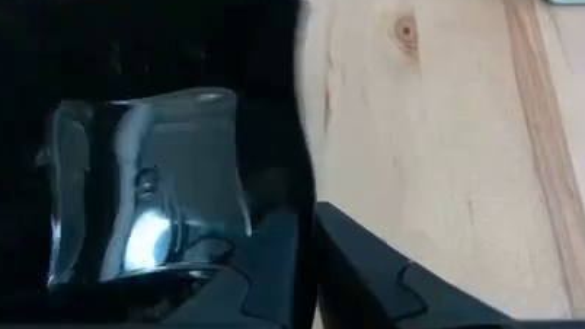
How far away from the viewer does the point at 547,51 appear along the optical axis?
16.4 centimetres

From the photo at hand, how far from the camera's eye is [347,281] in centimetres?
7.6

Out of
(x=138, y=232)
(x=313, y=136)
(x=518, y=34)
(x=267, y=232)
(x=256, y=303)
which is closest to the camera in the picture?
(x=256, y=303)

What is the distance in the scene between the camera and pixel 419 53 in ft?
0.525

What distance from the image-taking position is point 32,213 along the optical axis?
0.122m

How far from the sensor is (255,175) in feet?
0.438

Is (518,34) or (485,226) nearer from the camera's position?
(485,226)

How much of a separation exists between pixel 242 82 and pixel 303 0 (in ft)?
0.141

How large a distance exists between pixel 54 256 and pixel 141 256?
0.073 feet

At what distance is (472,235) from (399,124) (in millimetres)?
39

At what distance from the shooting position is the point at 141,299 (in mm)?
116

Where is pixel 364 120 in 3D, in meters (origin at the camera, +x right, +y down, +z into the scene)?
(0.022, -0.014, 0.149)

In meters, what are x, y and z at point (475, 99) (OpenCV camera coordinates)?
(0.059, -0.021, 0.154)

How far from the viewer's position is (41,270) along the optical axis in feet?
0.383

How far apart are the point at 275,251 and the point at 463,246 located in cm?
7.6

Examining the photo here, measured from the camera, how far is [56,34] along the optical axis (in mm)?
135

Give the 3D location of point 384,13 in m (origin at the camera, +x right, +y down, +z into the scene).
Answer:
(0.032, -0.053, 0.165)

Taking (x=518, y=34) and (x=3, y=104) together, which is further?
(x=518, y=34)

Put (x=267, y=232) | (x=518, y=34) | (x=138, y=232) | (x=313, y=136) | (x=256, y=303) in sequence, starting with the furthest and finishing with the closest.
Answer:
(x=518, y=34) > (x=313, y=136) > (x=138, y=232) > (x=267, y=232) > (x=256, y=303)

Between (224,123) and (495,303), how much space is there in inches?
3.53

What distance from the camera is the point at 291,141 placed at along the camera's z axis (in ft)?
0.458
